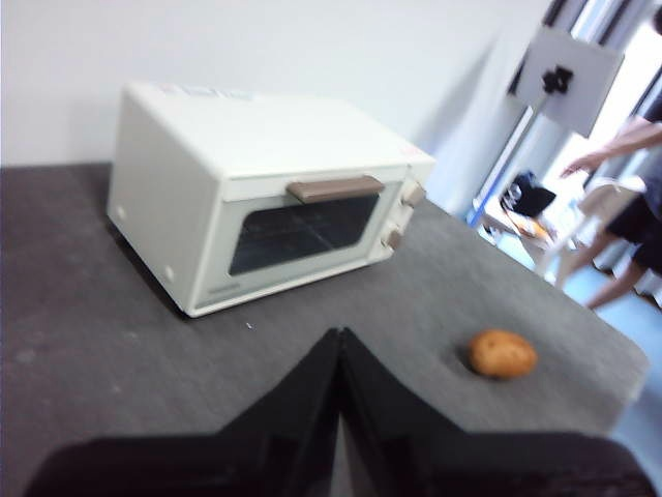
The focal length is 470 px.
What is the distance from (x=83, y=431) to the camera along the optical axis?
39.8 centimetres

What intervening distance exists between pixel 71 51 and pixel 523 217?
185.8 centimetres

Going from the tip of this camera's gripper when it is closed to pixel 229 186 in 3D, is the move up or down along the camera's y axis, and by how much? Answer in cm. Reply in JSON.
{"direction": "up", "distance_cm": 8.6}

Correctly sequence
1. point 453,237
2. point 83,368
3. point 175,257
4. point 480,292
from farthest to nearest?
point 453,237 > point 480,292 > point 175,257 > point 83,368

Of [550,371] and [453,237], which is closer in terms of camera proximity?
[550,371]

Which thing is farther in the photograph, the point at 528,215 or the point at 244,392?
the point at 528,215

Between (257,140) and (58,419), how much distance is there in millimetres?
318

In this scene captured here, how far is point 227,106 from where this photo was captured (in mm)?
556

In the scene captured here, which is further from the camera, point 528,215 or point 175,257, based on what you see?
point 528,215

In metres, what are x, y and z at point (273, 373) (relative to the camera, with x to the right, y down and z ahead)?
(-0.071, 0.135, 0.512)

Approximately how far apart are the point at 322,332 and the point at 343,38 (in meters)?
0.640

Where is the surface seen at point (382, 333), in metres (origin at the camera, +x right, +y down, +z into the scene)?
(0.058, 0.114, 0.632)

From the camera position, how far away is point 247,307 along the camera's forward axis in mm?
584

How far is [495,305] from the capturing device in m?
0.797

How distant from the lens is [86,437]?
395 millimetres

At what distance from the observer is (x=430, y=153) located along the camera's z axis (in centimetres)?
150.2

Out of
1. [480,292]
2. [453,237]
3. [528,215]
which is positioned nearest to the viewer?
[480,292]

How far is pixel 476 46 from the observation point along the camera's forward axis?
130.5 centimetres

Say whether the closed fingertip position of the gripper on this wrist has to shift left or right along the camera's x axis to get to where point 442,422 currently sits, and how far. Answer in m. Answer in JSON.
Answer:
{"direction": "right", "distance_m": 0.017}

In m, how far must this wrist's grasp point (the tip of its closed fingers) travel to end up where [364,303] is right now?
0.554

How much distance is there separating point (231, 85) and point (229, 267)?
1.518ft

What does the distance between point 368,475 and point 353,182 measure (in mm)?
461

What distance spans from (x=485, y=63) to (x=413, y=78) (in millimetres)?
345

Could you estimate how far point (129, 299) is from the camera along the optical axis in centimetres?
53.9

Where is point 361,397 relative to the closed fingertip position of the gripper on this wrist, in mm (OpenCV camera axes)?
(3, -1, -32)

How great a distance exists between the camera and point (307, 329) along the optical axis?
0.586 meters

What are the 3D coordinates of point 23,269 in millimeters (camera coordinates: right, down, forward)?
(-348, 23, 521)
